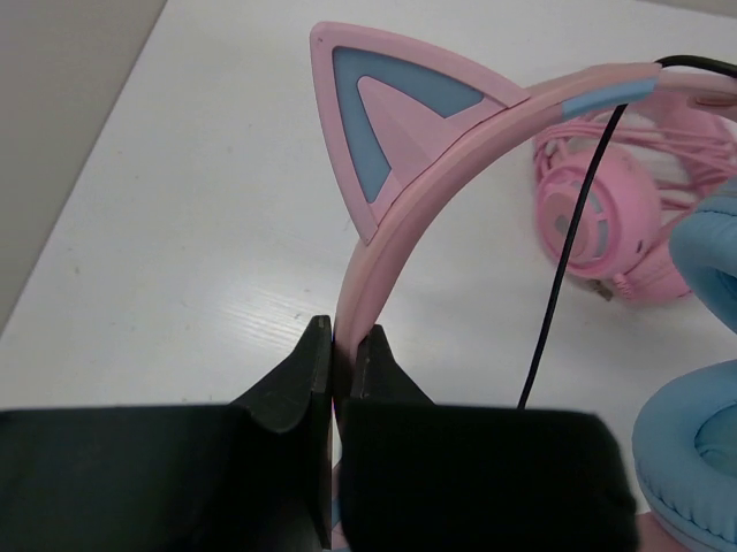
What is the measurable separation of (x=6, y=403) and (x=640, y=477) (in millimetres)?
538

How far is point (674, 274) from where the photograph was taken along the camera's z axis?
32.1 centimetres

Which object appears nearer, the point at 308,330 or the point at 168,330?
the point at 308,330

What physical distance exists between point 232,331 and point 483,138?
372 mm

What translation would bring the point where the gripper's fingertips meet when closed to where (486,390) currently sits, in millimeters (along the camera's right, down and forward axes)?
(110, 81, 249)

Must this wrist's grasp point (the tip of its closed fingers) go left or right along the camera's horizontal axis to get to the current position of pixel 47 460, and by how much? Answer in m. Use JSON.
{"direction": "left", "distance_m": 0.017}

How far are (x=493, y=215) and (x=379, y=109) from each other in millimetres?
343

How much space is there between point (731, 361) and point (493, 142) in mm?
148

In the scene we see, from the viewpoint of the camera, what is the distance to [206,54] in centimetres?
51.2

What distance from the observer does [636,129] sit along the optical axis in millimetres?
364

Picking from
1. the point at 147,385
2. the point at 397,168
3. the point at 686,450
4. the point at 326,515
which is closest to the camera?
the point at 326,515

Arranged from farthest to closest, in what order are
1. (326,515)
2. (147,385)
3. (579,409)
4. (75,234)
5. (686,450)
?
1. (75,234)
2. (147,385)
3. (579,409)
4. (686,450)
5. (326,515)

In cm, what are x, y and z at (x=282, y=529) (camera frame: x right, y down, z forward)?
(-1.2, 3.4, 6.2)

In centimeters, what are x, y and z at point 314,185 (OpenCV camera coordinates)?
(-5.4, -9.6, 46.0)

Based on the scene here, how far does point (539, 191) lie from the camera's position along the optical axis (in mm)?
385

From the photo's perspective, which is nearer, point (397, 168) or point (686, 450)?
point (397, 168)

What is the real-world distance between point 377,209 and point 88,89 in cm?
50.8

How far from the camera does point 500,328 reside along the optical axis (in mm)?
409

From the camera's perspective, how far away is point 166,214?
1.542 ft

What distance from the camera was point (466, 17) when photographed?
484 millimetres

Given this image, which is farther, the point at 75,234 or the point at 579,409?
the point at 75,234

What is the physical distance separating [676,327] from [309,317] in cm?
32.9

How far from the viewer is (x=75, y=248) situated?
0.47 m

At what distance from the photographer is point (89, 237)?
1.553 feet

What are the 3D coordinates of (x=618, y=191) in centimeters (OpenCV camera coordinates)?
(17.8, -6.3, 31.8)

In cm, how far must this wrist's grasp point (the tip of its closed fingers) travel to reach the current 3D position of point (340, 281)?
28.7

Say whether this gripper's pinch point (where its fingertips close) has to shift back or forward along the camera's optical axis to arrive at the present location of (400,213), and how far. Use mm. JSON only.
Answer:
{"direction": "back", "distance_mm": 35}
